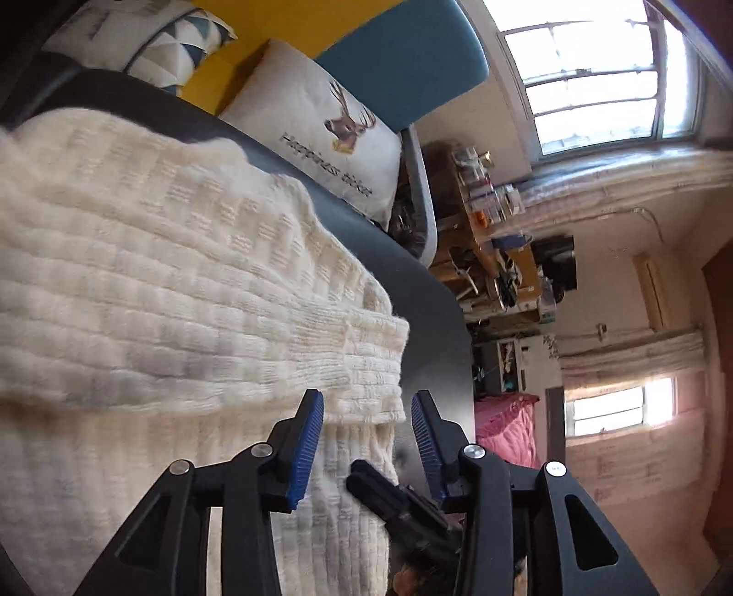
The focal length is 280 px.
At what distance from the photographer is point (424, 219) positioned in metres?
0.678

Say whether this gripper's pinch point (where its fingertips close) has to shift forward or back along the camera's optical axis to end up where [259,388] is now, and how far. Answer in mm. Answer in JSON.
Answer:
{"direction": "forward", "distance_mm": 74}

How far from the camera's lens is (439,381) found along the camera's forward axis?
52.7cm

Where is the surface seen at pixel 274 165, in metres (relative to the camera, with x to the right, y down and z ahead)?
(-0.104, -0.178, 0.274)

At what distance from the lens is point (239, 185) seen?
0.680ft

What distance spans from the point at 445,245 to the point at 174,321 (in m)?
1.160

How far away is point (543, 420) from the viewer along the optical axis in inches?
88.72

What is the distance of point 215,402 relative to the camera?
173 mm

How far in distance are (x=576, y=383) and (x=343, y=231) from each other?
2844 millimetres

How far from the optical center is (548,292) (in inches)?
78.09

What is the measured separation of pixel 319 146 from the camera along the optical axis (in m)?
0.524

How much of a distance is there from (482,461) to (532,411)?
2.737m

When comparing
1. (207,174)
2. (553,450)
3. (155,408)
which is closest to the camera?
(155,408)

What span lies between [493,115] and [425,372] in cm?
121.2

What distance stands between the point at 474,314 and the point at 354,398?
2168mm

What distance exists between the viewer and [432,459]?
0.084 metres

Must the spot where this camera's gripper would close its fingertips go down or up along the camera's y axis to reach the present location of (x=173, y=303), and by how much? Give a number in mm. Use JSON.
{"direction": "up", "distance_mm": 47}

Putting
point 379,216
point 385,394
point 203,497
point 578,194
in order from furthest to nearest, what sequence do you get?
1. point 578,194
2. point 379,216
3. point 385,394
4. point 203,497

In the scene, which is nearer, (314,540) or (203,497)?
(203,497)

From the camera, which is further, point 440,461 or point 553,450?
point 553,450

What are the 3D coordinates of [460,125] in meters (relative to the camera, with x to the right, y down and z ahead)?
(0.428, -0.886, 1.002)

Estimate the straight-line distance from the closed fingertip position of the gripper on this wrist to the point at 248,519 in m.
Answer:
0.085

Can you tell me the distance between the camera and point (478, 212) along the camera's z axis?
1169mm

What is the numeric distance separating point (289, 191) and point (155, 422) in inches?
9.45

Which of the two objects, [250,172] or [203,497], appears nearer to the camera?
[203,497]

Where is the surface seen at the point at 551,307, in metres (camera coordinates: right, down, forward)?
(1.616, -0.121, 2.065)

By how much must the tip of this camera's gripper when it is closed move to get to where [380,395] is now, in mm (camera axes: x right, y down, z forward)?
(18, 53, 192)
